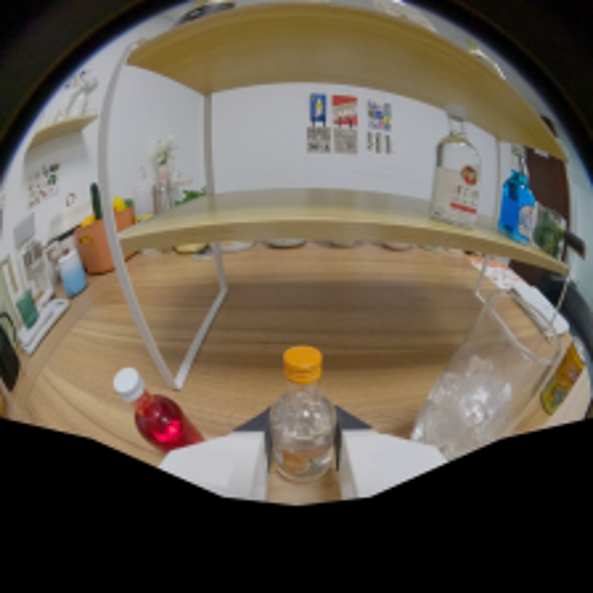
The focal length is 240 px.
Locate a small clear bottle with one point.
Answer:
(303, 422)

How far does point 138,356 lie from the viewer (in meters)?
0.237

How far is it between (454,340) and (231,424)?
0.932ft

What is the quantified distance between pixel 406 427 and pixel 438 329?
6.49 inches

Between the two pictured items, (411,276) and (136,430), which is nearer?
(136,430)

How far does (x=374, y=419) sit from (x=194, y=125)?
6.964 ft

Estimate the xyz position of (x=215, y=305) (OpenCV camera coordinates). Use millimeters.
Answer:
(-118, 11, 324)

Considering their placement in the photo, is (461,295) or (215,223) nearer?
(215,223)

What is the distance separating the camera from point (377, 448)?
73 millimetres

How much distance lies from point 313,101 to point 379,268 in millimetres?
1747

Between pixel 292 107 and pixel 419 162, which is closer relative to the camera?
pixel 292 107

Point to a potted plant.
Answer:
[96, 242]

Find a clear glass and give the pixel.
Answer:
[467,395]

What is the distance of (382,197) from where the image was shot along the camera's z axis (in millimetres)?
235

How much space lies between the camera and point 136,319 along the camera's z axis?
14.7cm

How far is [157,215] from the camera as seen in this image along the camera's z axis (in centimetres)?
16.7

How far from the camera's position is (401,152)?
1511 millimetres

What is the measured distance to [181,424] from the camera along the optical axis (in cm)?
11.8

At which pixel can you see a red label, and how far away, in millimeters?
(456, 178), 108 millimeters

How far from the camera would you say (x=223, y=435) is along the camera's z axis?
16.4 cm

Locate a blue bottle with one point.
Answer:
(517, 205)

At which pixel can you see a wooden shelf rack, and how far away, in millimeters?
(332,226), 113 millimeters

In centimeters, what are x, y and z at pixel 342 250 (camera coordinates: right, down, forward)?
(10.9, -11.4, 53.4)
